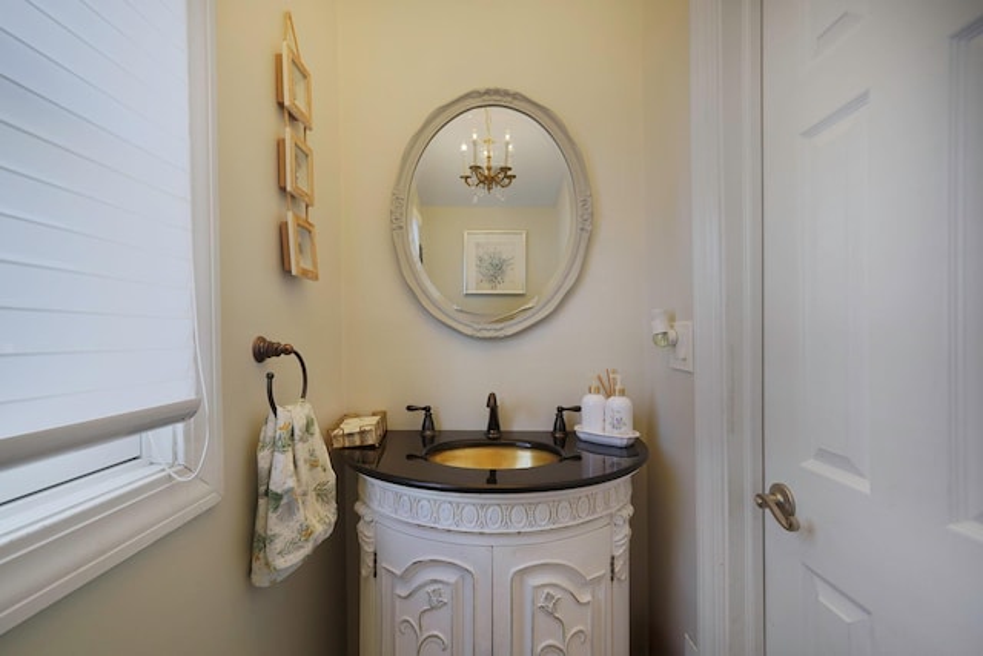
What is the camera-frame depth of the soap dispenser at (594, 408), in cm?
121.9
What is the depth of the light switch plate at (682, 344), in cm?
108.7
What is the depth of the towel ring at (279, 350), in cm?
88.0
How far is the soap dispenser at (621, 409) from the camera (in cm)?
117.9
